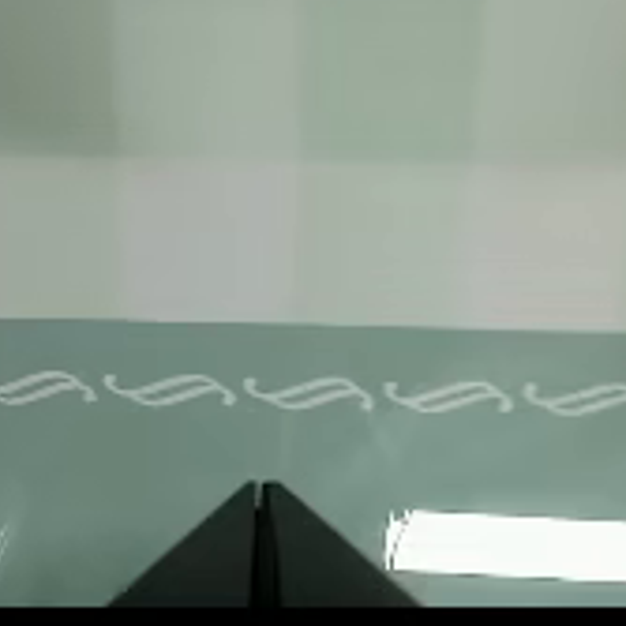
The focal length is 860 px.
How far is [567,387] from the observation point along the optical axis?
0.24 meters

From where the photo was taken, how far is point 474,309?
232 millimetres

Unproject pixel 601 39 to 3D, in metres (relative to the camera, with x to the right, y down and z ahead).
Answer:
(0.067, -0.064, 0.208)

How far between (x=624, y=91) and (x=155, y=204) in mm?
117

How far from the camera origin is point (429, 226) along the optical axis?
8.79 inches

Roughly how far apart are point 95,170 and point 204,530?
98mm

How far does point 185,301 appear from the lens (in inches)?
8.96

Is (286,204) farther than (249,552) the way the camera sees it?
Yes

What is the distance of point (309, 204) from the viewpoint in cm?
21.9

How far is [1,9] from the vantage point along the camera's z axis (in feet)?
0.64

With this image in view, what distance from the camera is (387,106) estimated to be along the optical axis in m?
0.21

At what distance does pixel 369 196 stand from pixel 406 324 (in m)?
0.04

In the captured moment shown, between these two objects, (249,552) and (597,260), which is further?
(597,260)

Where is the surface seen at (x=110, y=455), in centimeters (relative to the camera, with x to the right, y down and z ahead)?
(-5.8, 4.1, 24.2)

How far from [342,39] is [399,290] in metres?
0.07

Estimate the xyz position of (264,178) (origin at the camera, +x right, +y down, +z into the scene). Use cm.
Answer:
(-1.2, -3.4, 21.6)

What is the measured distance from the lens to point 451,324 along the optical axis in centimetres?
23.4

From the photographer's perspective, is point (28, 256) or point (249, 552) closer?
point (249, 552)

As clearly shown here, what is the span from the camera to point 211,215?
21.8cm

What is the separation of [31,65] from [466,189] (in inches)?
4.33

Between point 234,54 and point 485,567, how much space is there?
16.9cm
